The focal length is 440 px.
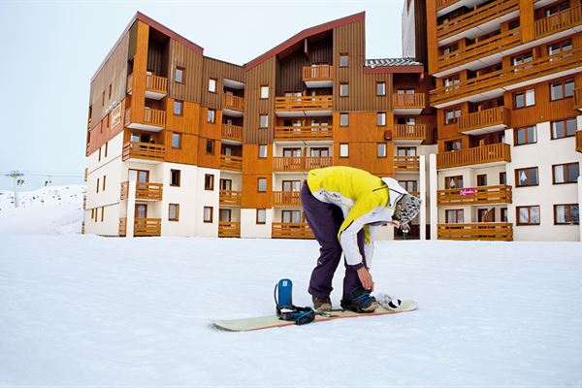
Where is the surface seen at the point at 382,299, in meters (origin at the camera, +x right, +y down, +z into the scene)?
(1.09, 1.26, 5.23)

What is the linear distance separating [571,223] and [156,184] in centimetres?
2375

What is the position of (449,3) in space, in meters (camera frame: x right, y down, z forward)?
(10.49, -12.61, 29.02)

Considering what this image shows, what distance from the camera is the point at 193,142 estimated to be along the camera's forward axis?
30.2m

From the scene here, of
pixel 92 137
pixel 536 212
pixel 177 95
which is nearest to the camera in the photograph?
pixel 536 212

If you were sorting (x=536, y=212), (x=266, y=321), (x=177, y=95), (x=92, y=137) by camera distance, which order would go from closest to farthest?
(x=266, y=321) → (x=536, y=212) → (x=177, y=95) → (x=92, y=137)

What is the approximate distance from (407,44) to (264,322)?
3822cm

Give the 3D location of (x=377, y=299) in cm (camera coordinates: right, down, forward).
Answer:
(105, 127, 530)

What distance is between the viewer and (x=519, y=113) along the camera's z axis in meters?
25.5

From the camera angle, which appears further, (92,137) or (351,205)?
(92,137)

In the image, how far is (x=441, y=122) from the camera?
2981cm

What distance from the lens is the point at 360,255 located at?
4.72 m

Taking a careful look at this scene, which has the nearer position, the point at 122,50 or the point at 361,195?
the point at 361,195

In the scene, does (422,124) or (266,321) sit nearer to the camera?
(266,321)

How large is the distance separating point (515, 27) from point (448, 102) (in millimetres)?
5613

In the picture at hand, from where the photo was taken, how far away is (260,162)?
3184cm

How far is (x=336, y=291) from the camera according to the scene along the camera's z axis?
6730 mm

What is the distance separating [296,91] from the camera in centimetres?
3347

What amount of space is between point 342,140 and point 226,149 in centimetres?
914

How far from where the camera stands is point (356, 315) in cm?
489

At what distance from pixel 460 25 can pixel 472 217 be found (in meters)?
12.4

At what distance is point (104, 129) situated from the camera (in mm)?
33438

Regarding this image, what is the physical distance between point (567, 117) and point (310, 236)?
16454 mm
